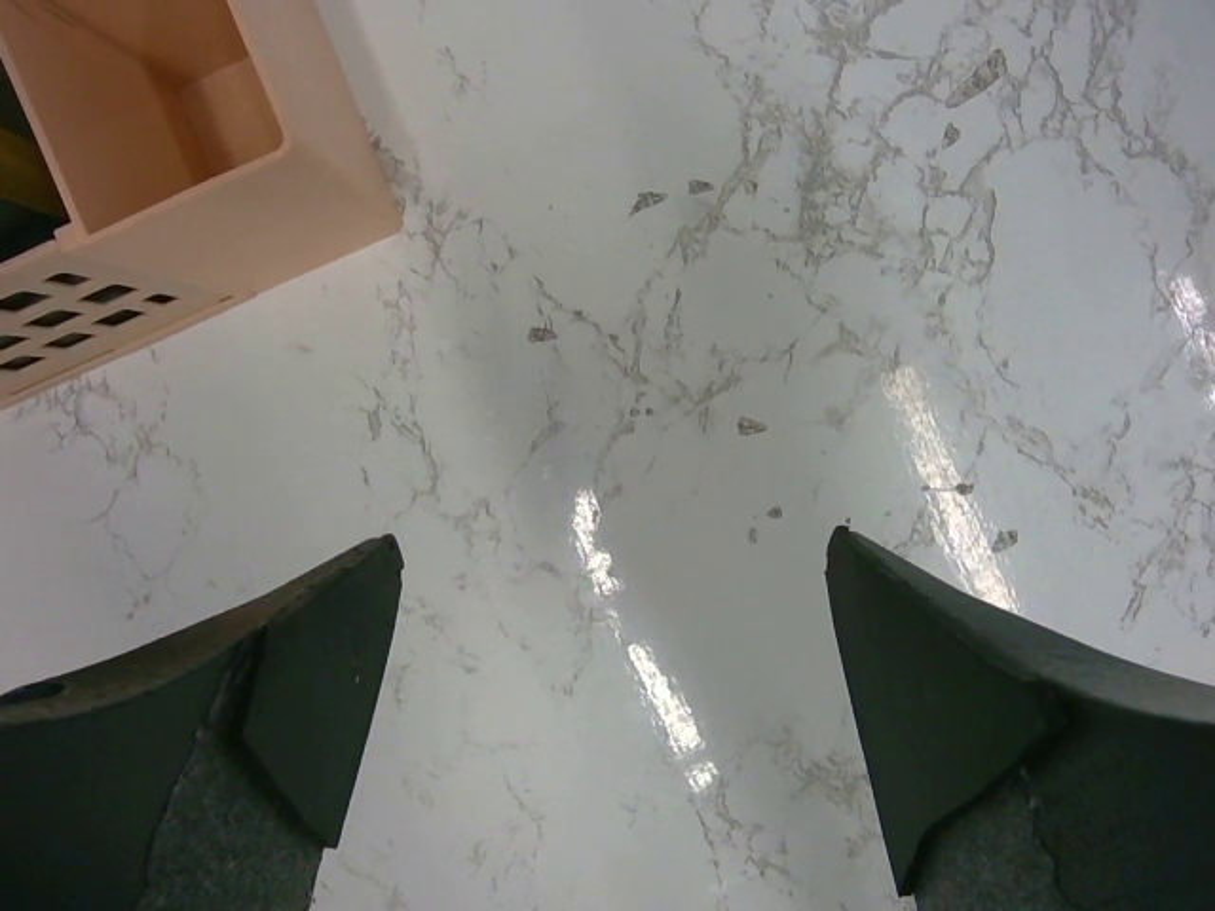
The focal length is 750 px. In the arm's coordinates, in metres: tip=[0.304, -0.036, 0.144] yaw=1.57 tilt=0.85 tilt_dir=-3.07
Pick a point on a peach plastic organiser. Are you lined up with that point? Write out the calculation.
Peach plastic organiser: pixel (200, 131)
Spot straight below the gripper: (644, 496)
Offset right in the picture ≈ -0.166 m
Offset up in the picture ≈ 0.140 m
Picture right, in the arm's axes = (cos(yaw), sin(yaw)) = (cos(1.57), sin(1.57)) = (0.001, 1.000)
Picture up, in the arm's axes = (-sin(yaw), cos(yaw)) = (-1.000, 0.001)
Move = offset right × picture right + offset up × picture up = -0.166 × (0.001, 1.000) + 0.140 × (-1.000, 0.001) = (-0.140, -0.166) m
New position = tip + move = (0.304, -0.036) + (-0.140, -0.166) = (0.164, -0.202) m
Distance to move = √((-0.140)² + (-0.166)²) = 0.217 m
Lined up (within 0.02 m)? 0.217 ≥ 0.02, so no
